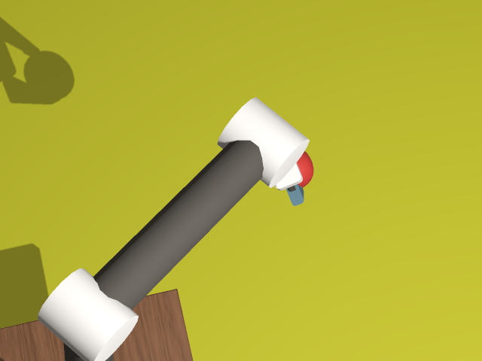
> Distance, the surface at (292, 252) to the surface at (195, 283)? Tell me briefly.
Roughly 24 cm.
> does the camera sit more than 650 cm from the surface at (292, 252)
nope
> Can you tell me whether the surface at (195, 283) or the surface at (142, 235) is closer to the camera? Answer in a sentence.
The surface at (142, 235) is closer.
> At what distance from the camera does the surface at (469, 194) appear? Tell me briefly.
315 cm, roughly.
